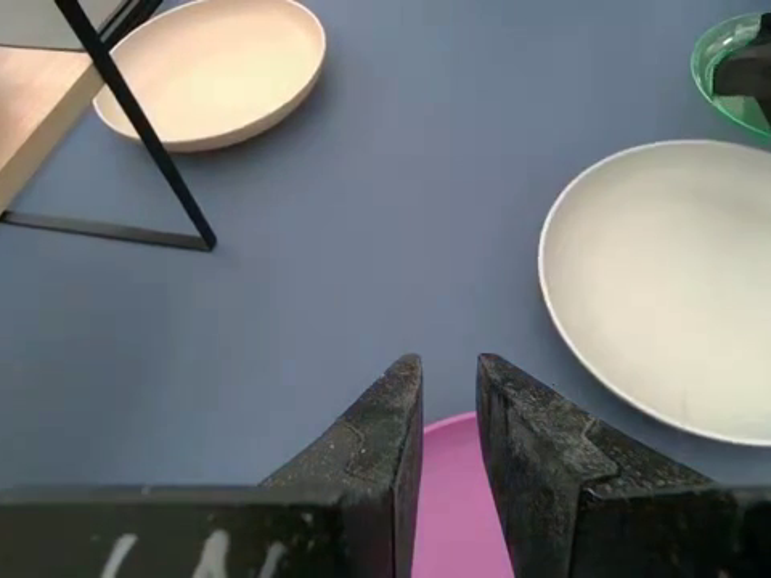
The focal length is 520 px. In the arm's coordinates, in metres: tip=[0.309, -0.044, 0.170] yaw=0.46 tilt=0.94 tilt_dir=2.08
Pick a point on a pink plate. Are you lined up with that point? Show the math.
Pink plate: pixel (460, 545)
Going straight down, the gripper lands at: (445, 531)
Gap right in the image ≈ 0.006 m
Gap up in the image ≈ -0.006 m
Image right, in the arm's axes = (cos(yaw), sin(yaw)) = (cos(0.46), sin(0.46)) = (0.896, 0.444)
Image up, in the arm's axes = (-sin(yaw), cos(yaw)) = (-0.444, 0.896)
Move = gap right * image right + gap up * image up = 0.006 * (0.896, 0.444) + (-0.006) * (-0.444, 0.896) = (0.008, -0.003) m
Target = tip + move = (0.309, -0.044) + (0.008, -0.003) = (0.317, -0.047) m
Distance to move = sqrt(0.008^2 + (-0.003)^2) = 0.009 m
Lined up (within 0.02 m)? 0.009 < 0.02, so yes
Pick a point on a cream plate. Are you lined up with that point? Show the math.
Cream plate: pixel (728, 275)
Going straight down, the gripper lands at: (445, 531)
Gap right in the image ≈ 0.174 m
Gap up in the image ≈ 0.138 m
Image right, in the arm's axes = (cos(yaw), sin(yaw)) = (cos(0.46), sin(0.46)) = (0.896, 0.444)
Image up, in the arm's axes = (-sin(yaw), cos(yaw)) = (-0.444, 0.896)
Move = gap right * image right + gap up * image up = 0.174 * (0.896, 0.444) + 0.138 * (-0.444, 0.896) = (0.095, 0.201) m
Target = tip + move = (0.309, -0.044) + (0.095, 0.201) = (0.404, 0.157) m
Distance to move = sqrt(0.095^2 + 0.201^2) = 0.222 m
Lined up (within 0.02 m)? 0.222 >= 0.02, so no
